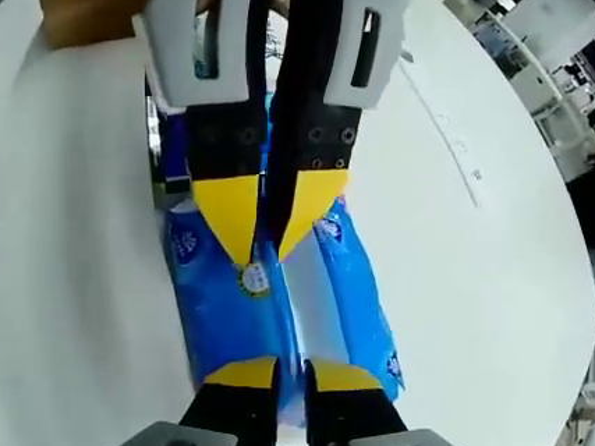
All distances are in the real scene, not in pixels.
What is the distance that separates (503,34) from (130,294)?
4517 mm

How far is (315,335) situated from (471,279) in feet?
0.680

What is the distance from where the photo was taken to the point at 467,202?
290mm

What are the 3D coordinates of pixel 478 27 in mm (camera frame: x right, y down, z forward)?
(2394, -2564, 2681)

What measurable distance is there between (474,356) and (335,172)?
0.239m

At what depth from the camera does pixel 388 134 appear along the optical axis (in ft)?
0.894

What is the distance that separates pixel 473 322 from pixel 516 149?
40.1 cm

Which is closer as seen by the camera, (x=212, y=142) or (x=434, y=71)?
(x=212, y=142)

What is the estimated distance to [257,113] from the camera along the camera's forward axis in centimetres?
7.9

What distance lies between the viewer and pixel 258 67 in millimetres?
74

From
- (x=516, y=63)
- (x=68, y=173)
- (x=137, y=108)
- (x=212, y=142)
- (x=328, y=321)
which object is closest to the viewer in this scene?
(x=212, y=142)

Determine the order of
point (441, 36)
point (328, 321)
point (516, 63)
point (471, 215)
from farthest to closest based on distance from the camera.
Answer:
point (516, 63) > point (441, 36) > point (471, 215) > point (328, 321)

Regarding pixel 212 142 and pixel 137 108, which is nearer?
pixel 212 142

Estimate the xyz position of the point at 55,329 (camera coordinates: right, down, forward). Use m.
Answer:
(-0.134, 0.060, 0.114)

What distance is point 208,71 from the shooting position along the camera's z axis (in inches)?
2.71

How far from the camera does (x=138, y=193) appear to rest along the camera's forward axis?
0.532 ft

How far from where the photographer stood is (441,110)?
1.131 ft

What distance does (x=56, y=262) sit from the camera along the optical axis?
5.00 inches

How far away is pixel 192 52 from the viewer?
62 mm

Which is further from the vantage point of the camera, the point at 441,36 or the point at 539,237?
the point at 441,36

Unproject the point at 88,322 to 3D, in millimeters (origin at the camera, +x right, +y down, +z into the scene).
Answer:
(-114, 55, 125)

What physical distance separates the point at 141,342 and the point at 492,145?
0.504 meters

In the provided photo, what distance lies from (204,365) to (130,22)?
277 mm
